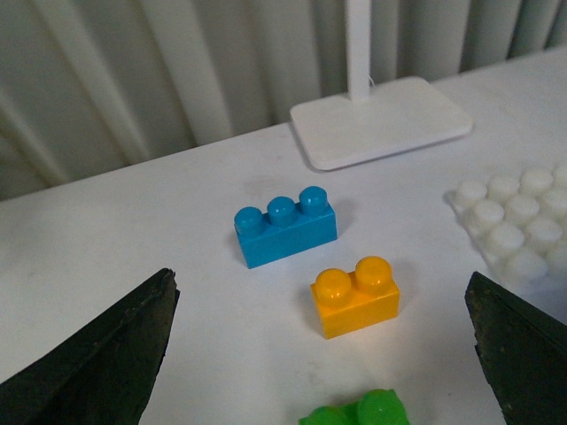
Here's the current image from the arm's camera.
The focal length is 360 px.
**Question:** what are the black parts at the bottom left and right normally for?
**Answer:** gripping and holding objects

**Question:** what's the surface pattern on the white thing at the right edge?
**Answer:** rows of rounded bumps

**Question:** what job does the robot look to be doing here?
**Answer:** It looks set up to pick up or assemble the colored toy bricks on the table.

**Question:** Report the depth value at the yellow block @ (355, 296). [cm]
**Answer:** 26.8 centimetres

